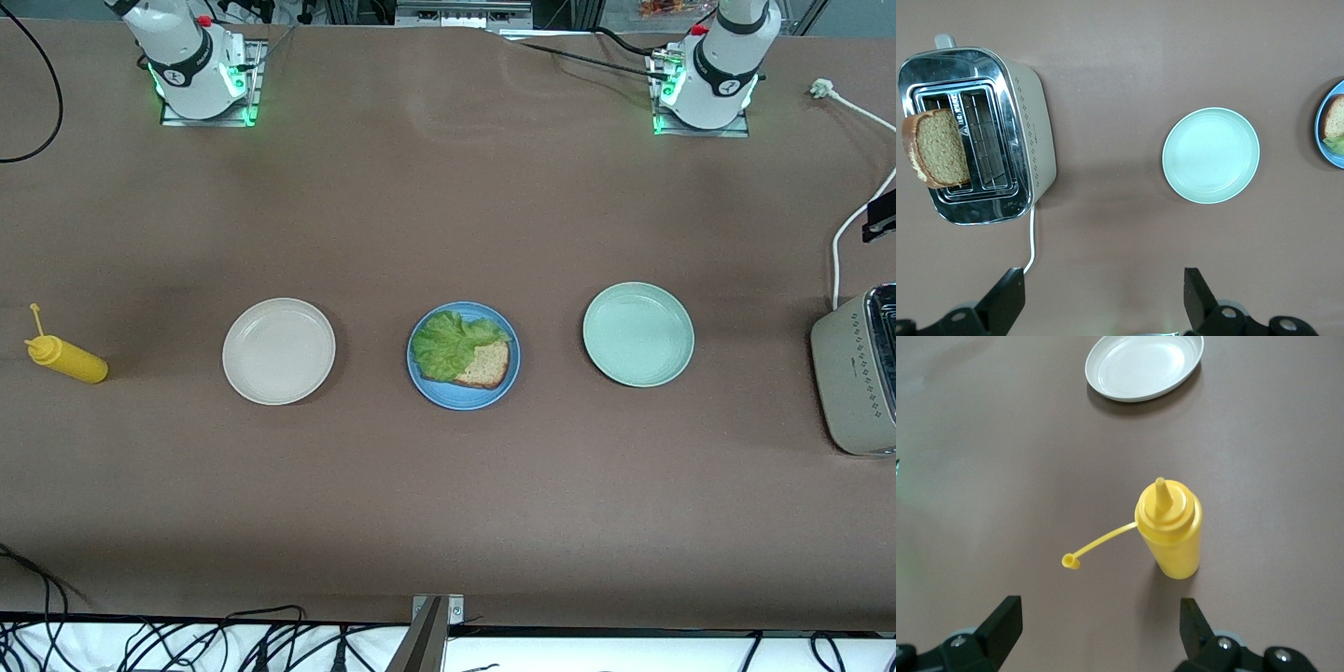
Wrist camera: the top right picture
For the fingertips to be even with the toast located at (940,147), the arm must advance 20.5 cm.
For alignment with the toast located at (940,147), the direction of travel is left.
